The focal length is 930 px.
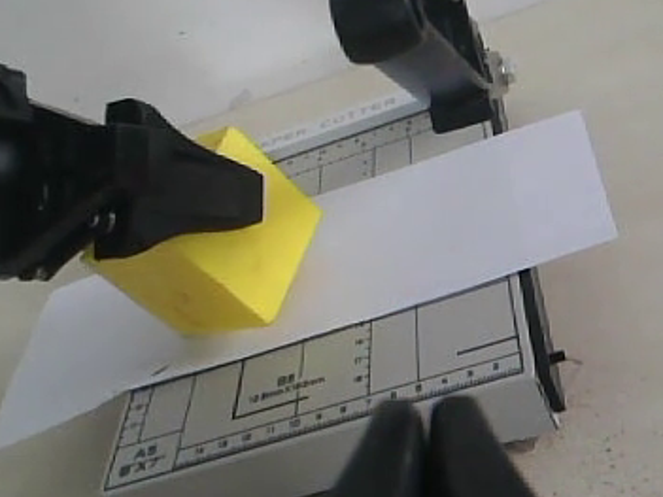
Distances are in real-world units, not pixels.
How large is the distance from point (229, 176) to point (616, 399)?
0.17 m

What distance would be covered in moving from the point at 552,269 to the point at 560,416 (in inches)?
3.29

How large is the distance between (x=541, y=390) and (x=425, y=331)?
5.3 cm

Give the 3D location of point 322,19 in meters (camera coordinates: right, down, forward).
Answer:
(-0.006, -0.153, 0.623)

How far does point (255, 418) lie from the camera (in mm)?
369

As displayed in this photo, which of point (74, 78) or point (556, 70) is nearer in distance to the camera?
point (556, 70)

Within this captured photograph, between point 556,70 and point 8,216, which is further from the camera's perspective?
point 556,70

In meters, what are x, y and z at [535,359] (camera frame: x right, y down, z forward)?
(0.073, 0.040, 0.331)

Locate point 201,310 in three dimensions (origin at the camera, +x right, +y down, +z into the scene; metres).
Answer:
(-0.053, 0.025, 0.393)

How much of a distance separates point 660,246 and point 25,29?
1.455ft

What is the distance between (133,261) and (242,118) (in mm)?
305

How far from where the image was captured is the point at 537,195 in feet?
1.29

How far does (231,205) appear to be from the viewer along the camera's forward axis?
0.35 m

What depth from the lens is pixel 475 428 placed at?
106mm

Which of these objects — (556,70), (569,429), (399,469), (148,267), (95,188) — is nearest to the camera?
(399,469)

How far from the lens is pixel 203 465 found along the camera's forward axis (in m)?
0.36

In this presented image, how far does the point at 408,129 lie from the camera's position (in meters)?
0.49

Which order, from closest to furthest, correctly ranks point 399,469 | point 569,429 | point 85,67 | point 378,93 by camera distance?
point 399,469 < point 569,429 < point 378,93 < point 85,67

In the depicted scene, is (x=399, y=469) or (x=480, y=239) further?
(x=480, y=239)

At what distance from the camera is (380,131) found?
497mm

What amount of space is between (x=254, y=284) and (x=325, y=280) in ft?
0.14

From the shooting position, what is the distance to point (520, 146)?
0.43 m

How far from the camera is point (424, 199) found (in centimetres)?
42.9
